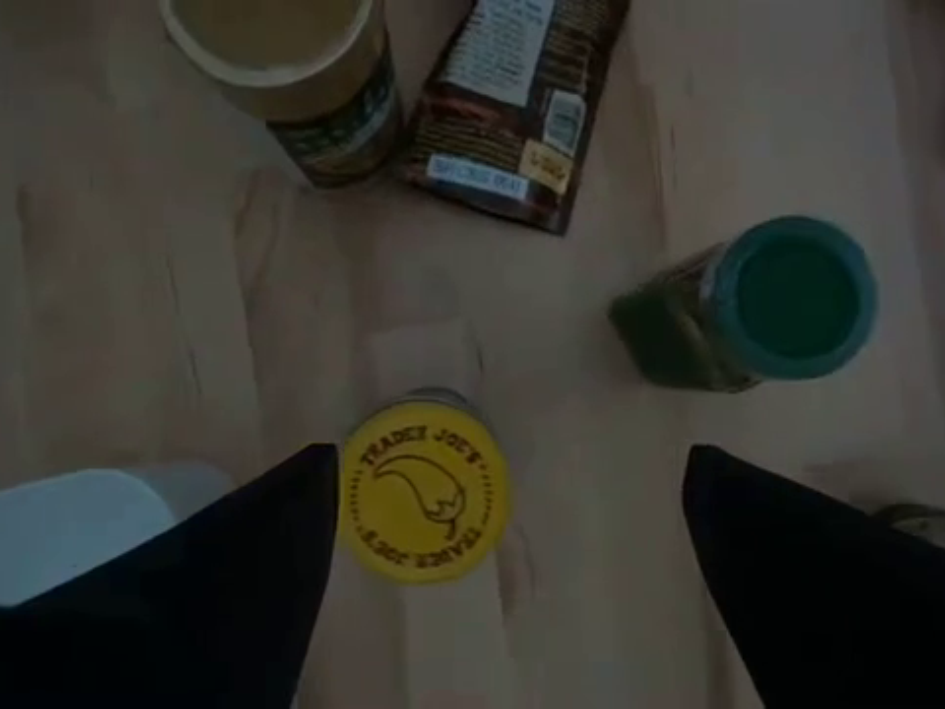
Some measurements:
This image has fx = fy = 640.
Question: If this photo were rotated 90 degrees clockwise, would the green-lid jar at (772, 302) be below or above the yellow-lid jar at (422, 491)?
Answer: below

Question: Which is nearer the left edge of the frame, the green-lid jar at (772, 302) or the yellow-lid jar at (422, 491)?
Answer: the yellow-lid jar

Question: Pulling a blind down over this picture from the top, which disappears first: the green-lid jar at (772, 302) or the yellow-lid jar at (422, 491)?
Answer: the green-lid jar

Question: Which side of the photo, bottom or top, should a crop start from so that the green-lid jar at (772, 302) disappears before the yellow-lid jar at (422, 491)?
Answer: top

